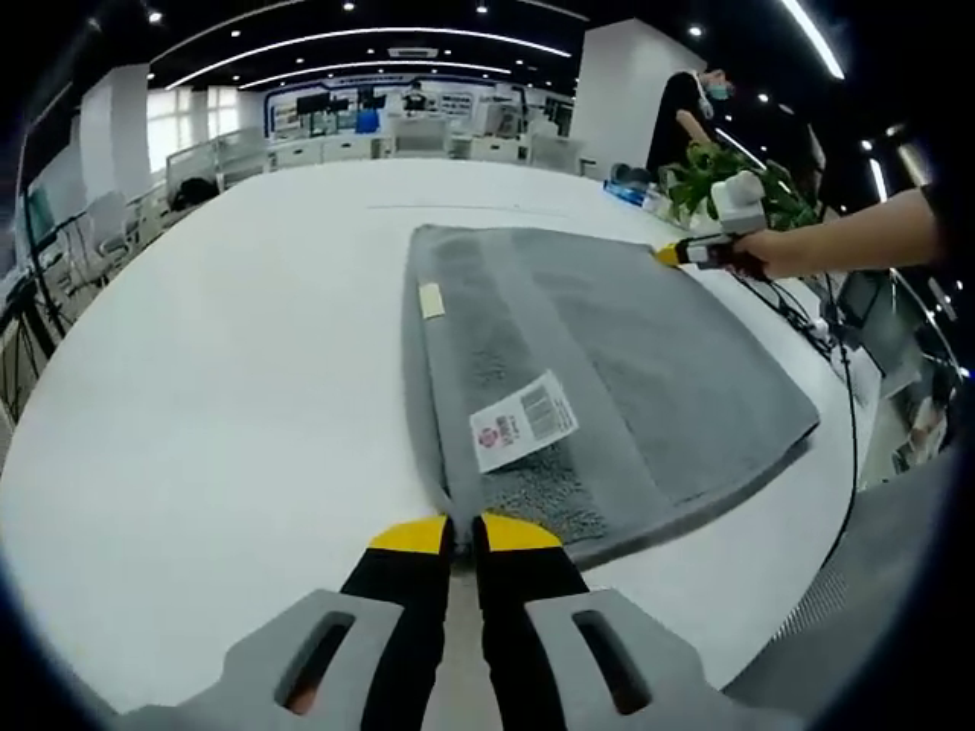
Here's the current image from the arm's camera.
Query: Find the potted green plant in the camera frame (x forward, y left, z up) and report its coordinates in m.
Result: [0.480, -0.544, 0.482]
